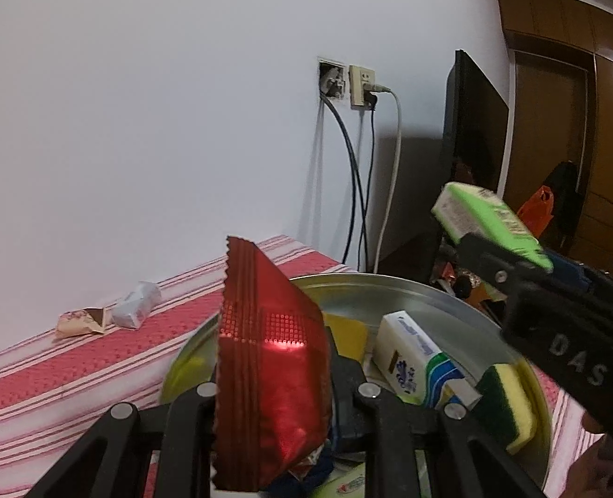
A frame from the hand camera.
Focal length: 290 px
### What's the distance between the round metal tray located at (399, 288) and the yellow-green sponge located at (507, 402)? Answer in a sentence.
The distance from the round metal tray located at (399, 288) to the yellow-green sponge located at (507, 402) is 14.5 cm.

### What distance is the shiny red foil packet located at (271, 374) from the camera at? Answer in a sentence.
Relative to the camera, the shiny red foil packet located at (271, 374) sits at a depth of 6.6 cm.

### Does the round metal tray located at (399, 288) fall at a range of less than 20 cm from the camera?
no

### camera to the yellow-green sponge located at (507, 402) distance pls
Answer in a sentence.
The yellow-green sponge located at (507, 402) sits 13.8 cm from the camera.

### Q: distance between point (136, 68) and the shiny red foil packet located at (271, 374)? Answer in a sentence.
The distance from point (136, 68) to the shiny red foil packet located at (271, 374) is 33.8 cm.

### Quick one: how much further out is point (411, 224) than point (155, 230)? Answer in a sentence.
Taking point (155, 230) as the reference, point (411, 224) is farther away by 57.0 cm.

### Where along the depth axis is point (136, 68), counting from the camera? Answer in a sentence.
Measured from the camera, point (136, 68) is 23.5 cm away.

